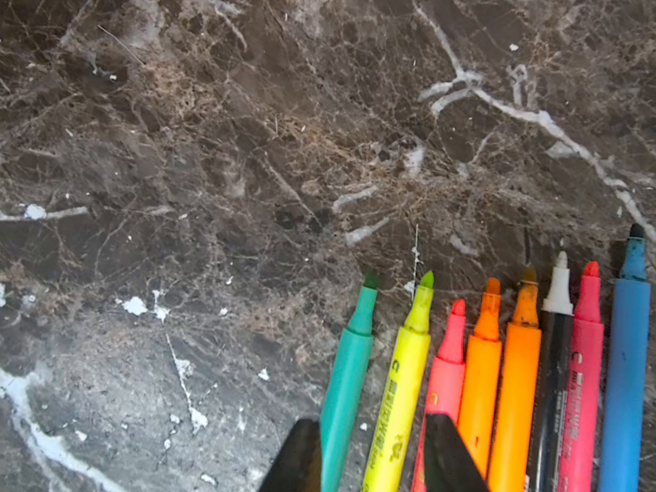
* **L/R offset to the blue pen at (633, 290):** Right 122 millimetres.
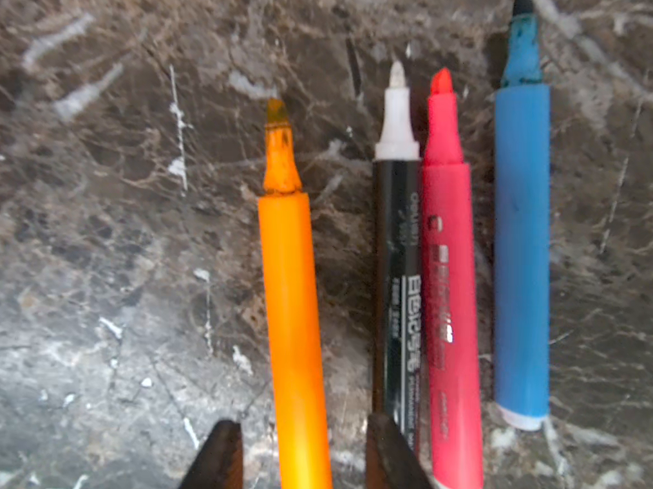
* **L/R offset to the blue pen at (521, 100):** Right 63 millimetres.
